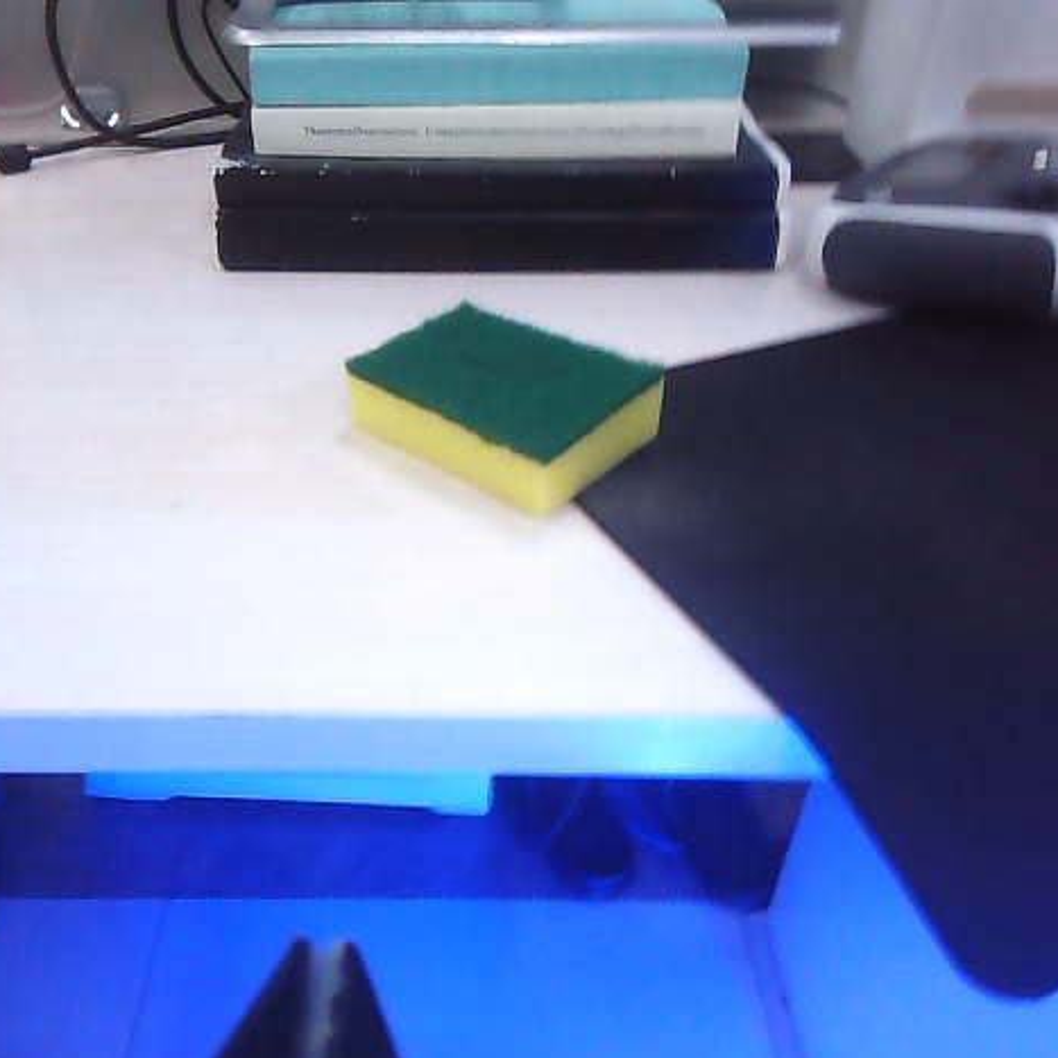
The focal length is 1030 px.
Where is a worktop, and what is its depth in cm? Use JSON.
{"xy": [23, 522], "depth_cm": 36.3}
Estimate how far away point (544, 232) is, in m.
0.529
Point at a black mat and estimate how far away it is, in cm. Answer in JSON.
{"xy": [905, 590], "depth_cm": 32.2}
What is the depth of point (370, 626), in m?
0.316
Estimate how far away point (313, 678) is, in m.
0.299
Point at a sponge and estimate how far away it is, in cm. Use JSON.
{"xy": [508, 406], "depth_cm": 36.8}
